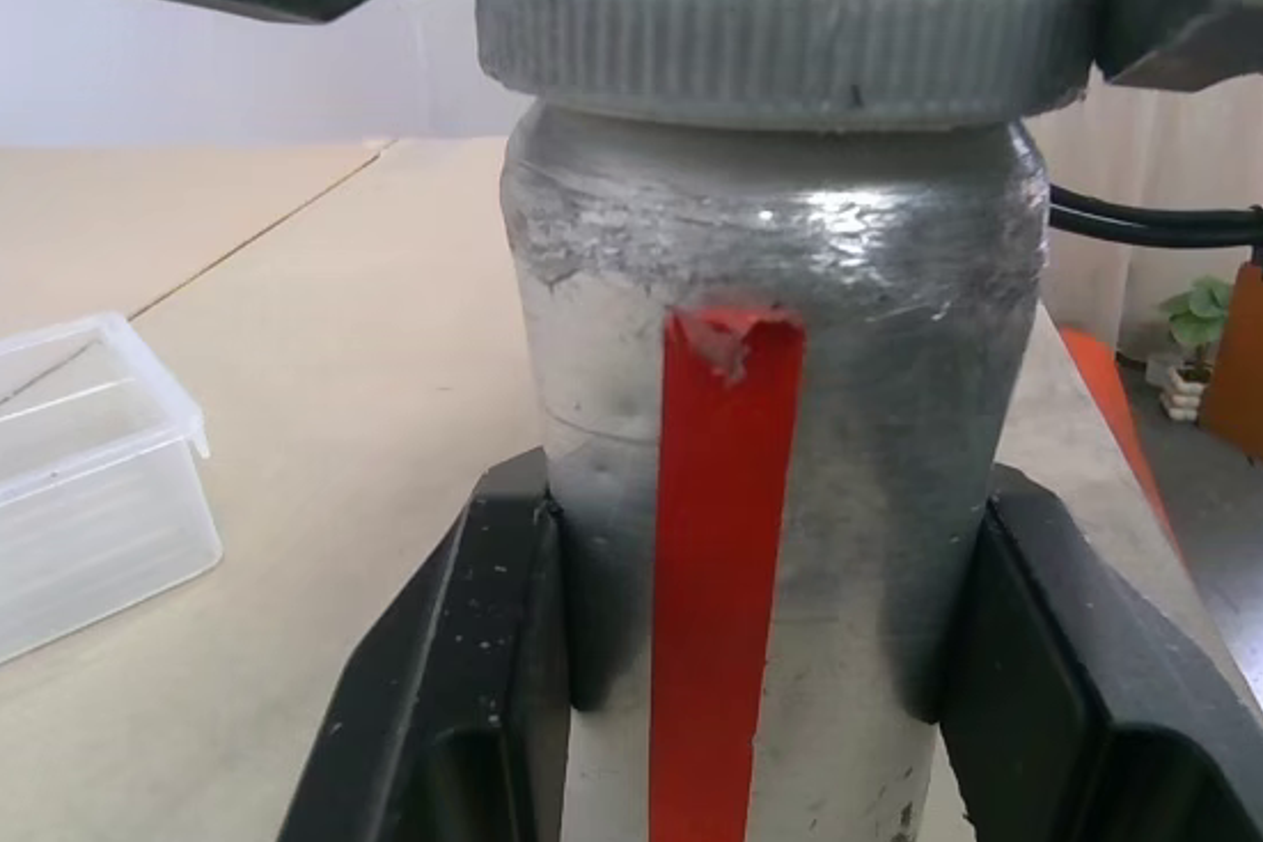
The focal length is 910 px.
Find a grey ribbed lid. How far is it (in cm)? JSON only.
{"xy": [725, 30], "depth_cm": 5.6}
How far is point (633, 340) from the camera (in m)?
0.065
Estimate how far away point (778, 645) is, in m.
0.073
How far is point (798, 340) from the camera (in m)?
0.061
